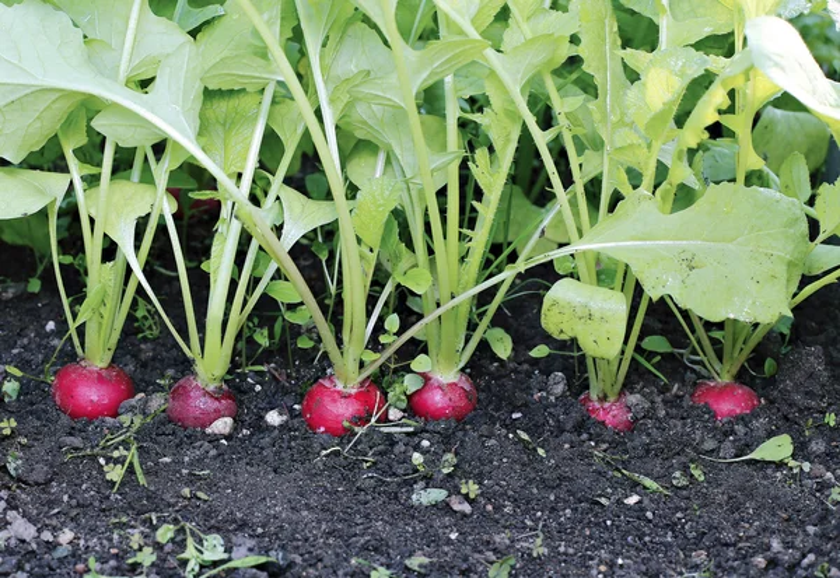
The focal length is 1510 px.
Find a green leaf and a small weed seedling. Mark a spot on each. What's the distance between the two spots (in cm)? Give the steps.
Green leaf: pixel (714, 251), depth ~ 51.2 cm
Small weed seedling: pixel (119, 451), depth ~ 53.6 cm
Gap in the image plane ~ 21.9 cm
Depth gap = 53.6 - 51.2 = 2.4 cm
Total distance = sqrt(gap in the image plane**2 + depth gap**2) = sqrt(21.9**2 + 2.4**2) = 22.0 cm
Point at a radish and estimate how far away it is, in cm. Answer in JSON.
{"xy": [340, 406], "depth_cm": 55.3}
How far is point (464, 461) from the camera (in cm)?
54.1
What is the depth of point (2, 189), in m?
0.56
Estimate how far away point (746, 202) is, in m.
0.51
